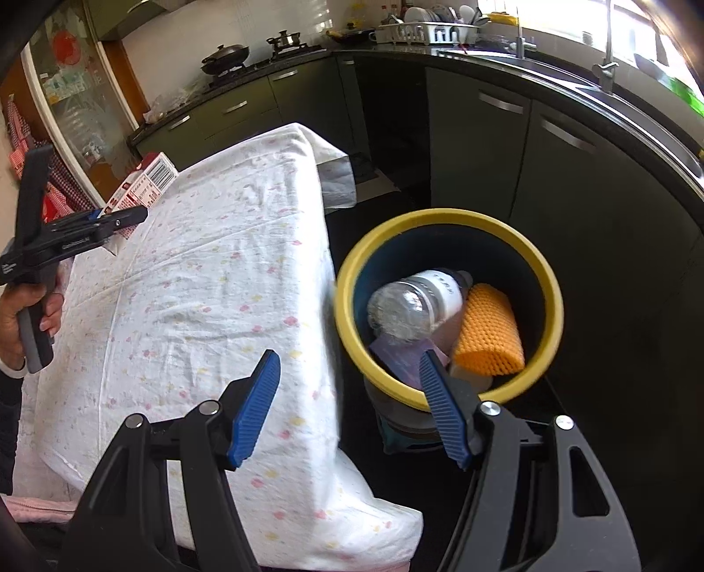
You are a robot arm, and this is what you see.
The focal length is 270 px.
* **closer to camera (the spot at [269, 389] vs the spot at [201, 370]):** the spot at [269, 389]
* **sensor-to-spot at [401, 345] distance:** 287 mm
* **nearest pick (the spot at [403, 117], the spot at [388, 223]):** the spot at [388, 223]
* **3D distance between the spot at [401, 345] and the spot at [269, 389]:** 207 mm
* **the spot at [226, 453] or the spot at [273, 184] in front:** the spot at [226, 453]
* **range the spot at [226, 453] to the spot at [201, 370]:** 163 mm
